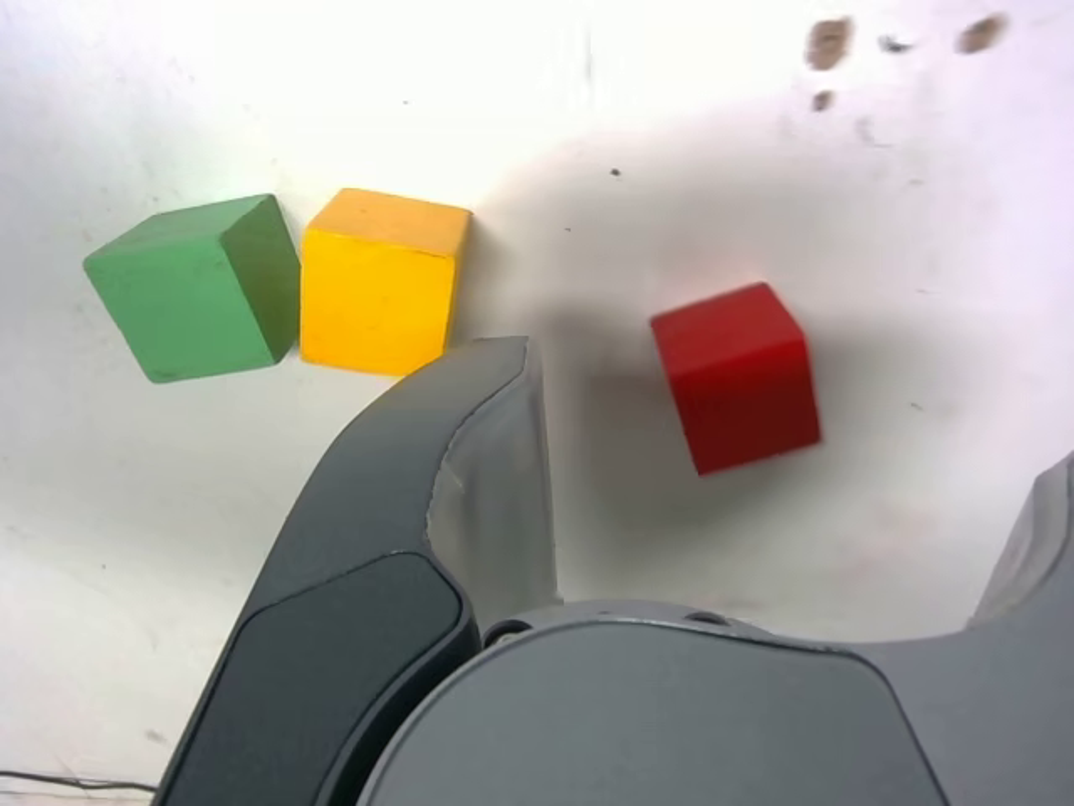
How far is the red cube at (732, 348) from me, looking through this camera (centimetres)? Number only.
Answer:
19.0
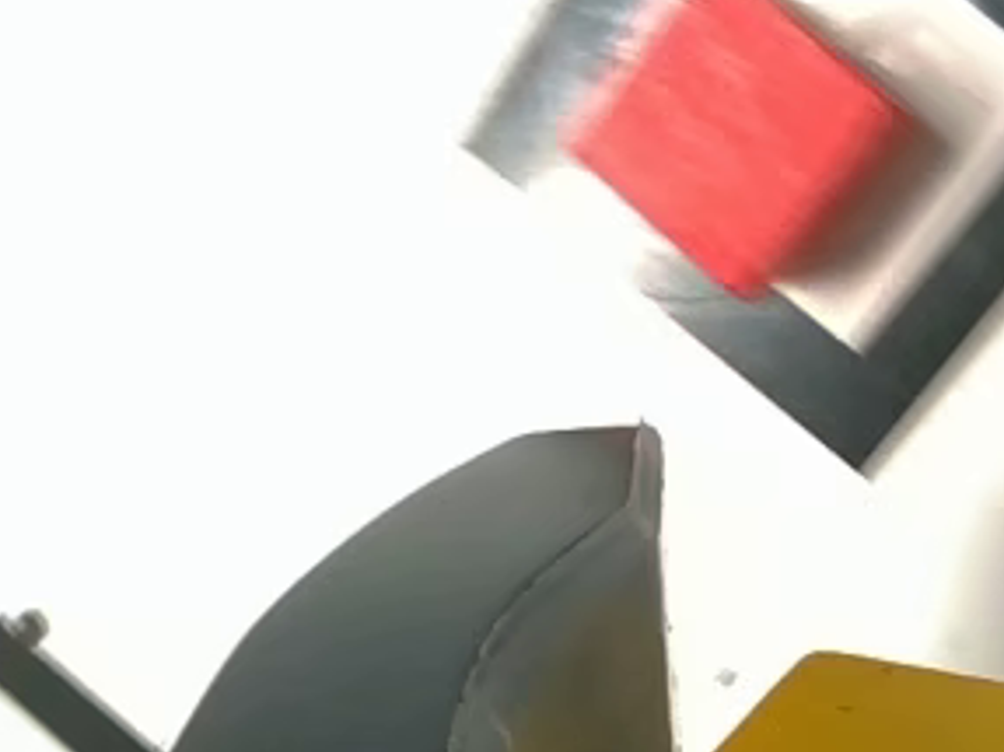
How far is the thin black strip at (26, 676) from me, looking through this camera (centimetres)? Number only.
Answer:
35.0
